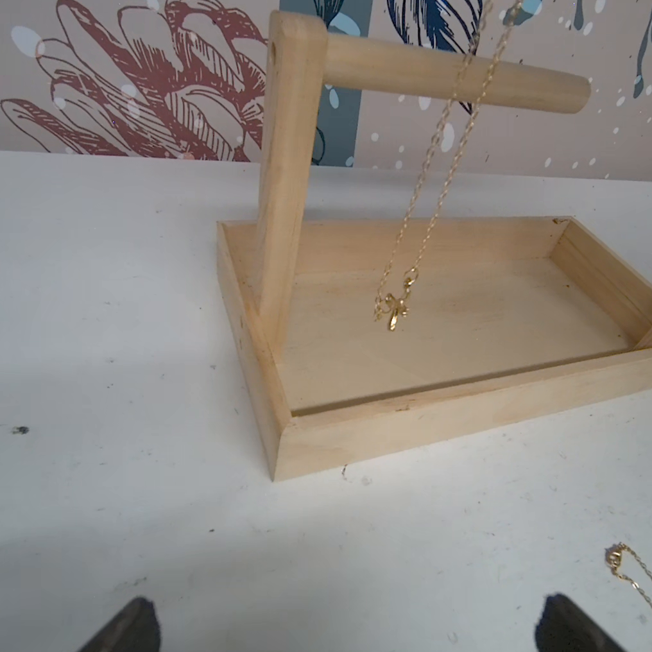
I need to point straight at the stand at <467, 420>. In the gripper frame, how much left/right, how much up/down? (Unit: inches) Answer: 2.5 right, then 1.5 down
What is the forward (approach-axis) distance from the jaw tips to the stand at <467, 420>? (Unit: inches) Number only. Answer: 5.1
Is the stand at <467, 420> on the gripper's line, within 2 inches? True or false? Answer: false
